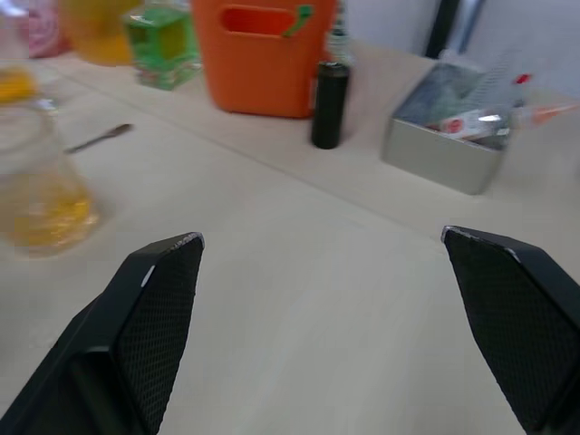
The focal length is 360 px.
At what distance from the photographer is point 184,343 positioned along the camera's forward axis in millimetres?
86

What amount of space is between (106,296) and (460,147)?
0.337 metres

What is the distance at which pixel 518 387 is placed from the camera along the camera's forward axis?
0.231 feet

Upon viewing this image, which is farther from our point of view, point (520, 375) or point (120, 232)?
point (120, 232)

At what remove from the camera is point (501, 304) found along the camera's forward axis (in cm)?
7.5

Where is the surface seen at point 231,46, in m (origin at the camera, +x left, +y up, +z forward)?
(0.062, 0.183, 0.384)

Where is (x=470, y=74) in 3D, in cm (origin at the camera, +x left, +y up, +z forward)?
(-20.7, 16.1, 40.1)

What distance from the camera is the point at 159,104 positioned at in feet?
1.539

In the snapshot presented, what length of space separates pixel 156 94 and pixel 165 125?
8.8 centimetres

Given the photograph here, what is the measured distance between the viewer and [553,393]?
0.062 meters

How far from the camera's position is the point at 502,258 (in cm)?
7.4

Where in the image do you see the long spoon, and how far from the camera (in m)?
(100, 138), 0.406 m

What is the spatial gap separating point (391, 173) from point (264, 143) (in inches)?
5.75

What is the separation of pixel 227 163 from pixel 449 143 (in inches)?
8.75

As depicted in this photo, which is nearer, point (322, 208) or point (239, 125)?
point (322, 208)

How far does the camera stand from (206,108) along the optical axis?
467 mm

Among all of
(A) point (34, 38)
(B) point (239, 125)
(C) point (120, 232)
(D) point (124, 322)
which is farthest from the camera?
(A) point (34, 38)

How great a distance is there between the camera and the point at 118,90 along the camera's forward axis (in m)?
0.497
